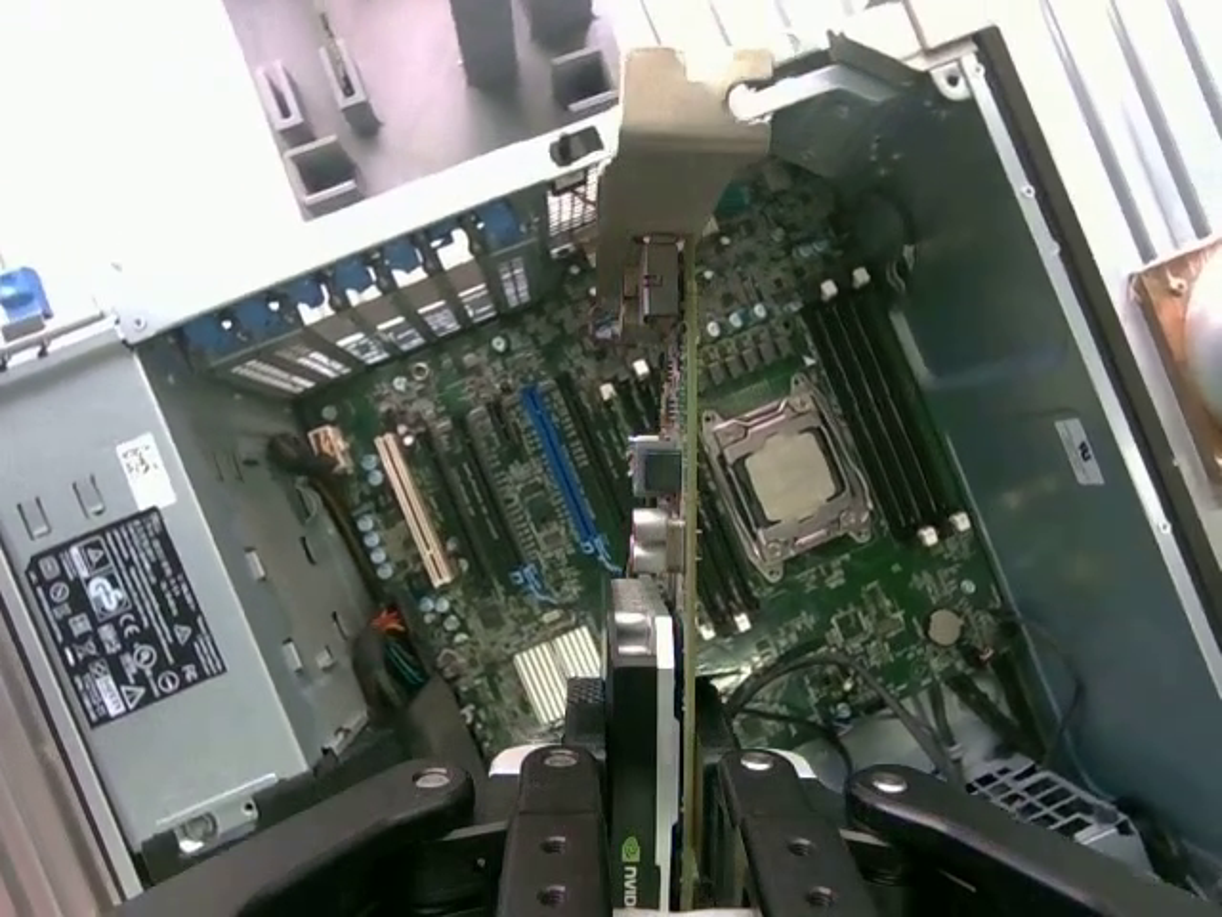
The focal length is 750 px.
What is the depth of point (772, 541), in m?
0.419
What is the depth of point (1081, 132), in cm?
46.9
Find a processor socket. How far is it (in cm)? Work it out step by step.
Pixel: (787, 476)
Edge pixels: (757, 410), (818, 545)
Apparent span = √((818 - 757)² + (545 - 410)²) = 148 px
True span ≈ 8.3 cm
Distance from the camera = focal length · true span / apparent span = 750 · 8.3 / 148 = 42.1 cm
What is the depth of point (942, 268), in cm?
36.6
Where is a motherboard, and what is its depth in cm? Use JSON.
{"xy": [478, 449], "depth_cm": 41.4}
